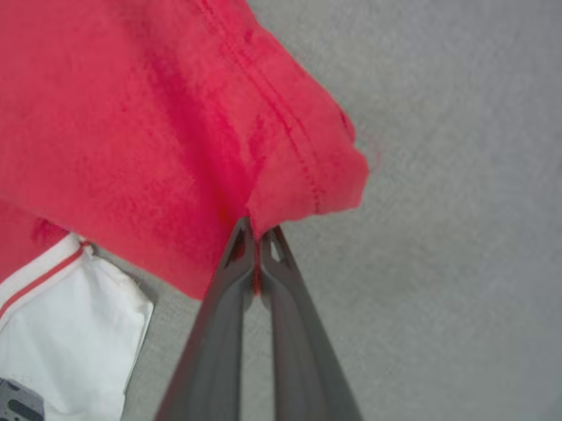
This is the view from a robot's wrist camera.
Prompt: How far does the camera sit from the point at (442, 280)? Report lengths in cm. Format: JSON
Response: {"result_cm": 20.0}

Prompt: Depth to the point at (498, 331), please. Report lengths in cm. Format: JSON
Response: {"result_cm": 22.0}

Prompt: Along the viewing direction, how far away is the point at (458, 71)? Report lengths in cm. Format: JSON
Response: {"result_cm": 17.6}

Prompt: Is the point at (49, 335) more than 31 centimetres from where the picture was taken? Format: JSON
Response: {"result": false}

